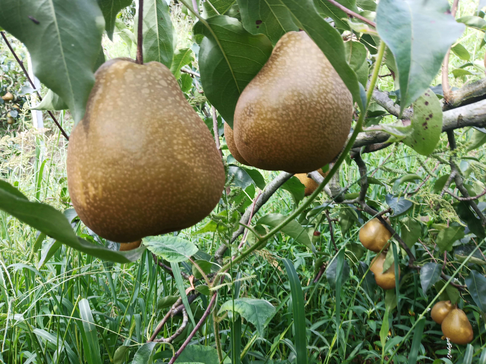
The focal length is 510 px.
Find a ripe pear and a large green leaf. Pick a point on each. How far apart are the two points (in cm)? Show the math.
Ripe pear: at (141, 156), depth ≈ 29.0 cm
Large green leaf: at (229, 61), depth ≈ 36.8 cm
Difference in the image plane ≈ 8.7 cm
Depth difference = 36.8 − 29.0 = 7.8 cm
Straight-line distance = √(difference in the image plane² + depth difference²) = √(8.7² + 7.8²) = 11.7 cm
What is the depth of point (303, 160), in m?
0.335
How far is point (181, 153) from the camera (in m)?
0.297
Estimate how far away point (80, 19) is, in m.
0.290
